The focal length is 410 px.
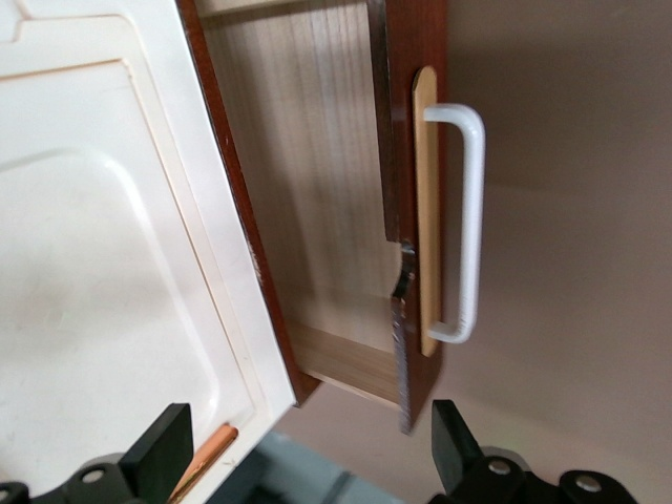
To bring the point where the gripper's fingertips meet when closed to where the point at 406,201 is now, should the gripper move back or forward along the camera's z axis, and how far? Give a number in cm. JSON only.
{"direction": "forward", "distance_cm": 7.6}

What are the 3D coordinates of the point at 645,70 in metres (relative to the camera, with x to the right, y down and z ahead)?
(0.216, -0.132, 0.287)

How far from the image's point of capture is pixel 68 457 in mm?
216

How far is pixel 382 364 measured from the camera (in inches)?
15.61

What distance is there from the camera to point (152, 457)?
0.115 m

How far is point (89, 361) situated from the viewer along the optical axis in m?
0.219

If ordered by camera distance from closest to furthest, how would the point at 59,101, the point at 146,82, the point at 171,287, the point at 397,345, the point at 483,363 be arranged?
the point at 59,101 < the point at 146,82 < the point at 171,287 < the point at 397,345 < the point at 483,363

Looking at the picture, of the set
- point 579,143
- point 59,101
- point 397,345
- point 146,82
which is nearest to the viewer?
point 59,101

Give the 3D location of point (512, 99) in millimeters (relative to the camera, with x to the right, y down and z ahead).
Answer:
(147, -134, 342)

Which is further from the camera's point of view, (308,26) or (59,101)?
(308,26)

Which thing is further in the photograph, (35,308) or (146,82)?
(146,82)

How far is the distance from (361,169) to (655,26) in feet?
0.710

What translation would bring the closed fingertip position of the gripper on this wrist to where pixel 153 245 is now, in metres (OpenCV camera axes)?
(-0.096, -0.060, 0.074)

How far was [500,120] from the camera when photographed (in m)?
0.356

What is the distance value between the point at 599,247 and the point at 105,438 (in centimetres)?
40.7

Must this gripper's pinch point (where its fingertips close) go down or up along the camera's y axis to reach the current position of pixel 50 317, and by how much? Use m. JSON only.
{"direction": "up", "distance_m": 0.023}

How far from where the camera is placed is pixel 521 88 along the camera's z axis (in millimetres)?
334

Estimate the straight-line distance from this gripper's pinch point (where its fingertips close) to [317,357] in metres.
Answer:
0.250

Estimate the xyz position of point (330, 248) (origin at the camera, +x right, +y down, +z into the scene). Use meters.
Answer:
(-0.008, -0.009, 0.370)

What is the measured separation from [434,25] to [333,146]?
0.372 feet

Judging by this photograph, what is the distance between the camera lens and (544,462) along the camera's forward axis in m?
0.546

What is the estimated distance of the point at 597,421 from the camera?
46.2cm

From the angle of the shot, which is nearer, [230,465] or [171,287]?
[171,287]

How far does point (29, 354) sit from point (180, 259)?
0.292ft

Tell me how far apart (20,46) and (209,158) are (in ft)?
0.340

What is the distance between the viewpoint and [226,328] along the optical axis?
293 mm

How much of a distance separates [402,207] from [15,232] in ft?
0.631
